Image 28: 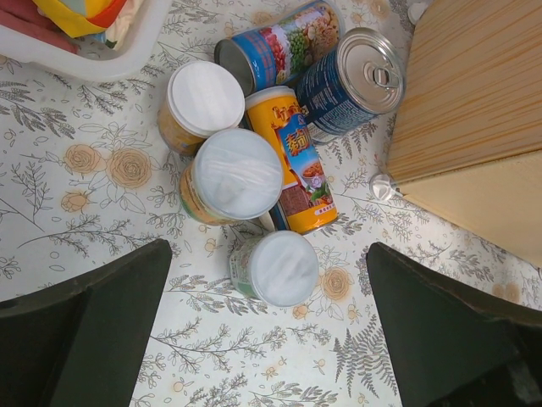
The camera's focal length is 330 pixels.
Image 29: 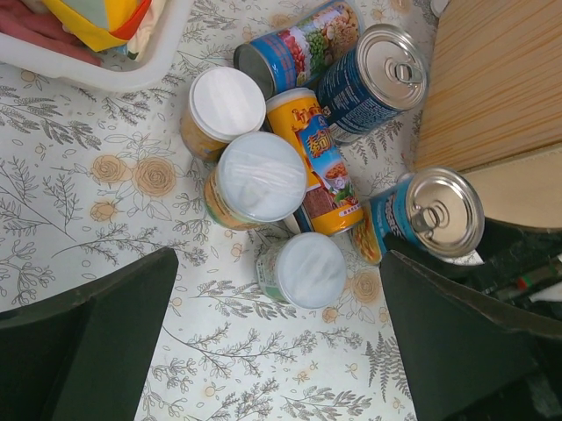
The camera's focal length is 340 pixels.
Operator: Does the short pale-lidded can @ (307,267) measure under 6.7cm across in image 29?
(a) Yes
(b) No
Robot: b
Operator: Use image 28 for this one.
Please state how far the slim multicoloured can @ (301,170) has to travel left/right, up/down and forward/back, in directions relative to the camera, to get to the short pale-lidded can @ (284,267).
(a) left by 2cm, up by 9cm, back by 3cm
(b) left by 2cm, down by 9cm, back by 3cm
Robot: b
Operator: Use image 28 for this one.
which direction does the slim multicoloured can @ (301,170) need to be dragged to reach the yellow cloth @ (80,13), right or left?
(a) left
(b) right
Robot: a
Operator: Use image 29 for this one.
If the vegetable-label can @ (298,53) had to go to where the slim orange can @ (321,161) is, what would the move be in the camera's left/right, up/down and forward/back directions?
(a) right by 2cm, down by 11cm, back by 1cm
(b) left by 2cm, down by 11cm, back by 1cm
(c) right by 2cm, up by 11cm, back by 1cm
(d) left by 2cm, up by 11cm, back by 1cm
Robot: a
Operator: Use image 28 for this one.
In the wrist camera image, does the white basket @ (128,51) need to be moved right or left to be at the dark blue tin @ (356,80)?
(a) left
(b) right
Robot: b
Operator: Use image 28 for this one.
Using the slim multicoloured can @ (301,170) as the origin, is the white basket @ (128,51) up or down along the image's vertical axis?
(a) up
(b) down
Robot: a
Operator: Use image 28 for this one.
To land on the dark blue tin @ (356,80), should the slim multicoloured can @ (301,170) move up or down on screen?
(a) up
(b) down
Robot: a
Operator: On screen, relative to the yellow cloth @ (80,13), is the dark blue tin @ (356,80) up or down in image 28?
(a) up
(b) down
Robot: b
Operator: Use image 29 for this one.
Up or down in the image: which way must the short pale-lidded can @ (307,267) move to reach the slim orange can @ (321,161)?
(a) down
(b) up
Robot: b
